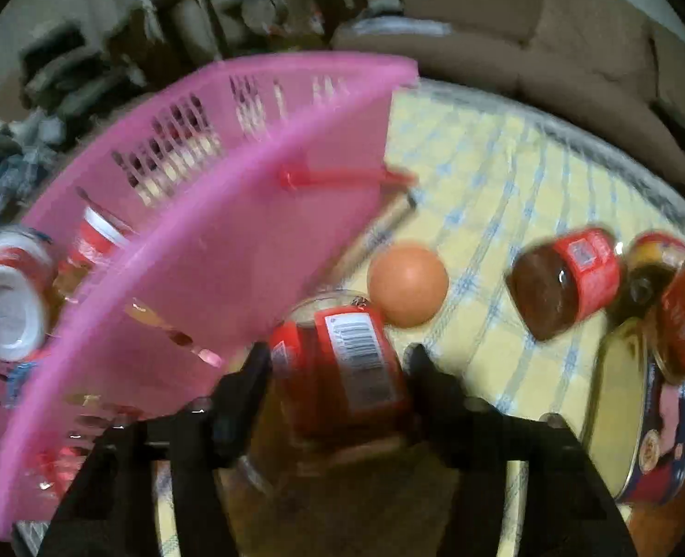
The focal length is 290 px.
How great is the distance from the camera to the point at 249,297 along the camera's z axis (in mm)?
127

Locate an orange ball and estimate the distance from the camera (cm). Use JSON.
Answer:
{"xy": [407, 285], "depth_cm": 12.1}

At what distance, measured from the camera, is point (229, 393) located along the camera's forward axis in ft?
0.259

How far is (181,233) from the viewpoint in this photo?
7.3 cm

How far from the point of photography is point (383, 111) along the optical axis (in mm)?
131

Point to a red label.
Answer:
(599,276)

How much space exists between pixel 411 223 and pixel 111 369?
17.4 cm

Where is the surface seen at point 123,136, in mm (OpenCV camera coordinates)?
(-181, -117, 163)

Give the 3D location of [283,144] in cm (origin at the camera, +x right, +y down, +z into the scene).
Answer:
(-2.0, -4.5, 8.7)

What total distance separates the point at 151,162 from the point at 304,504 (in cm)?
27.2

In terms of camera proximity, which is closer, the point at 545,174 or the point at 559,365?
the point at 559,365

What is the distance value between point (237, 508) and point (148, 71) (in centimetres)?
93.7

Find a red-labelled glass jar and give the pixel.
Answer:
[349, 363]

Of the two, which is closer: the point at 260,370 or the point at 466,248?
the point at 260,370

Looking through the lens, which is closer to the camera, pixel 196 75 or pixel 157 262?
pixel 157 262

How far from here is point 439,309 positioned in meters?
0.130

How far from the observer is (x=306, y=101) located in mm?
165

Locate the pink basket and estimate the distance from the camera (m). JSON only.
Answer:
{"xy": [229, 238], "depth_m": 0.097}

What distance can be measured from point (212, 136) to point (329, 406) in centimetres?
26.5

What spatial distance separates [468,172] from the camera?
19.4 centimetres

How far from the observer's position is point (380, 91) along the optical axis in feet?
0.364
